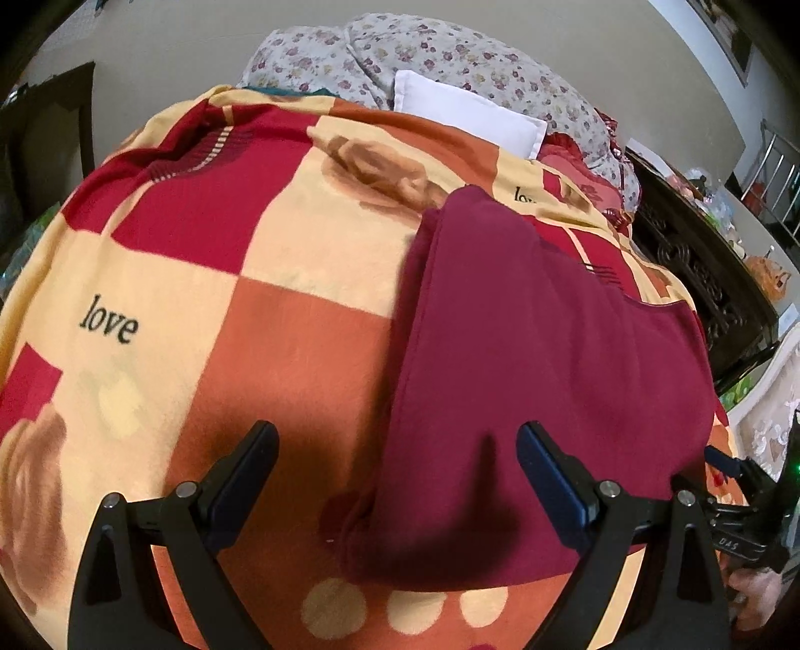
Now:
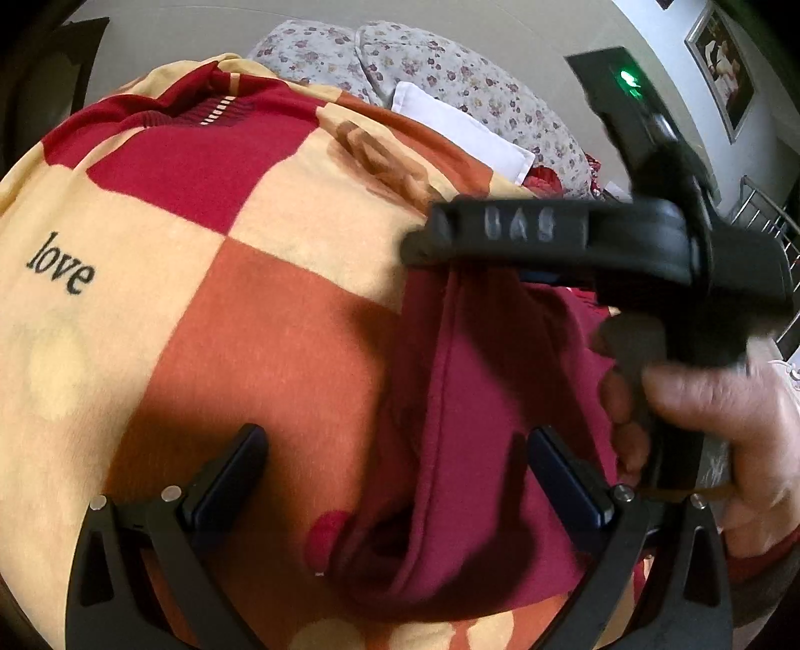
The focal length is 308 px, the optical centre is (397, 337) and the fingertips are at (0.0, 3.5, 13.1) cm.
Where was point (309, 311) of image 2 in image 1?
[314, 331]
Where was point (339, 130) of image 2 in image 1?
[331, 147]
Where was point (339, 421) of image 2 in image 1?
[345, 421]
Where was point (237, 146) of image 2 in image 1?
[239, 182]
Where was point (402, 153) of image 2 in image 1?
[397, 155]
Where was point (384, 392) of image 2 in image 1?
[383, 395]
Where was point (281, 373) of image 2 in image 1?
[295, 386]
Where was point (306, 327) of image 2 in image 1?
[312, 345]
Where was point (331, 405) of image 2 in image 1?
[338, 408]
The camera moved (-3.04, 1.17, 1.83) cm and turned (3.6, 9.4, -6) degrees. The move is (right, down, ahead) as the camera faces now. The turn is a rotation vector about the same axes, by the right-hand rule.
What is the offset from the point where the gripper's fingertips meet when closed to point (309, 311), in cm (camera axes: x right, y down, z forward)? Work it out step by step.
Match in image 1: (314, 331)
Lens distortion: small
With the camera's turn undone = (314, 331) rotated by (-3.6, -9.4, 6) degrees = (257, 339)
Parallax in x = 257 − 309 = -52 px
Pixels from centre = 257 − 397 = -140 px
Depth = (focal length × move right − pixels from centre × move ahead) / parallax = (308 × (-3.04) − (-140) × 1.83) / (-52) = (-936.32 − (-256.2)) / (-52) = -680.12 / (-52) = 13.1 cm
Right of the camera ≈ -3.9 cm
Down from the camera ≈ -1.1 cm
Offset = (right, down, depth) − fingertips = (-3.9, -1.1, 13.1) − (0.0, 3.5, 13.1) = (-3.9, -4.6, 0.0) cm
Is that point where the fingertips would close? no
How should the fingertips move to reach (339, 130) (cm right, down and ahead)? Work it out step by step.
Match in image 1: (331, 147)
Lens distortion: too large to triangulate
Depth by eye ≈ 21.3 cm
Right of the camera ≈ -4.9 cm
Down from the camera ≈ -17.3 cm
Offset = (right, down, depth) − fingertips = (-4.9, -17.3, 21.3) − (0.0, 3.5, 13.1) = (-4.9, -20.8, 8.2) cm
Is that point where the fingertips would close? no
